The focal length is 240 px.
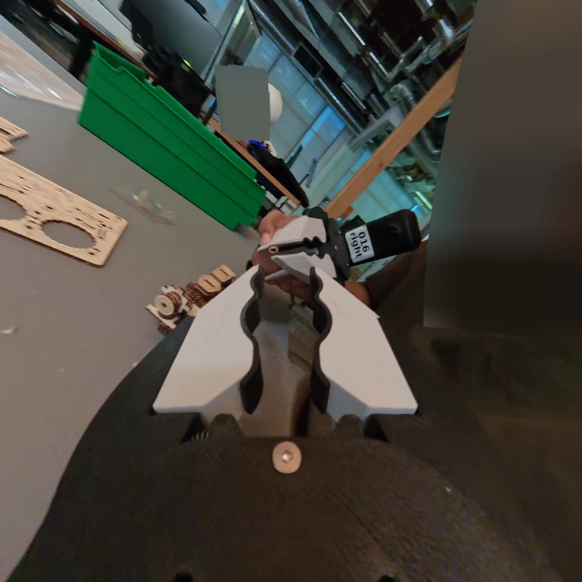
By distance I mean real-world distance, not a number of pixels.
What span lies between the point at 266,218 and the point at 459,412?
0.223 meters

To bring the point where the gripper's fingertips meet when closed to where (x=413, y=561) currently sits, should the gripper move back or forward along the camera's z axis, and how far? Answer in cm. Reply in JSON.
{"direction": "back", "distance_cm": 11.5}

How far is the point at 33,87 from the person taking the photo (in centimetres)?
33.3

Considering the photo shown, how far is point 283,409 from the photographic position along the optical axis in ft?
0.719

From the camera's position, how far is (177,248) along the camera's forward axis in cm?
29.2

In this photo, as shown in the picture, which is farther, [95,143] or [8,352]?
[95,143]

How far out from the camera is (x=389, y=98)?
3.819 metres

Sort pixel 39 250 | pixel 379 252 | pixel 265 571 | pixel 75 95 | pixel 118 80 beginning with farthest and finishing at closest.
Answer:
pixel 75 95 > pixel 118 80 > pixel 379 252 > pixel 39 250 > pixel 265 571

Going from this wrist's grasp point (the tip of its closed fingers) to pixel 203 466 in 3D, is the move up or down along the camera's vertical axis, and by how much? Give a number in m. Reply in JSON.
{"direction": "down", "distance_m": 0.049}

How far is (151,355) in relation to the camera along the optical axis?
7.7 cm

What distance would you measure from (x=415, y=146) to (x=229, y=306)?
14.885 ft

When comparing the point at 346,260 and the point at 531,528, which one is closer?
the point at 531,528

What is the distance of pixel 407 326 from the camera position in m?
0.287

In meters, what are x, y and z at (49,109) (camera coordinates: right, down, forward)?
(-0.316, -0.237, 0.320)

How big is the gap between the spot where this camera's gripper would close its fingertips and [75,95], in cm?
55.1

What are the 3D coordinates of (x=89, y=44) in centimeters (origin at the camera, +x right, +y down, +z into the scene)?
(-158.4, -194.4, 192.3)

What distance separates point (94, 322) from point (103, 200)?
0.555ft

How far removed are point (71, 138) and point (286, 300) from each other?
1.161 feet

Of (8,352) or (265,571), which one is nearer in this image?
(265,571)

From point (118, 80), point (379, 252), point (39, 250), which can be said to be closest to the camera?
point (39, 250)

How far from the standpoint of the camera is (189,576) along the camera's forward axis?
0.122 ft

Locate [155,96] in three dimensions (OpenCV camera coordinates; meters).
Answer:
(-0.189, -0.270, 0.340)

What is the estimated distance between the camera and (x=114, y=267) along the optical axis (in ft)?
0.660

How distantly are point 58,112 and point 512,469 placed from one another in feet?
1.980

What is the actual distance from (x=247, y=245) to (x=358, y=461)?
0.458m

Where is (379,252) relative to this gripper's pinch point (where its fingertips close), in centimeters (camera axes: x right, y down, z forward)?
(10.1, -3.0, 12.9)

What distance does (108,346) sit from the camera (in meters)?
0.151
